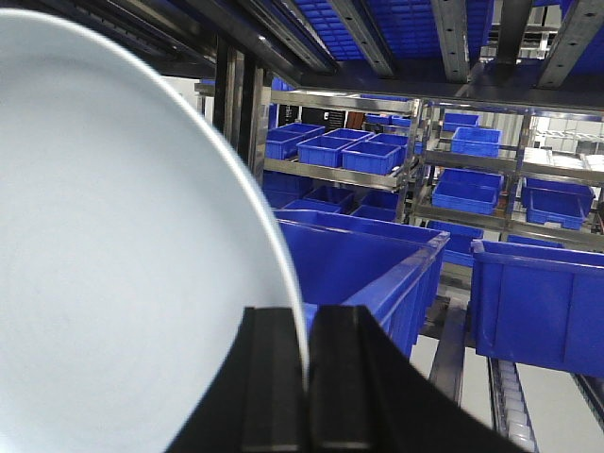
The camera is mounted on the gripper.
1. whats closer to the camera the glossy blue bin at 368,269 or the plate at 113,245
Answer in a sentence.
It looks like the plate is nearer.
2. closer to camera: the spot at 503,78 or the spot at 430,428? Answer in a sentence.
The closer one is the spot at 430,428.
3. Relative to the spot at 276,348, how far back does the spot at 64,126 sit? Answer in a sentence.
I'd say 0.059 metres.
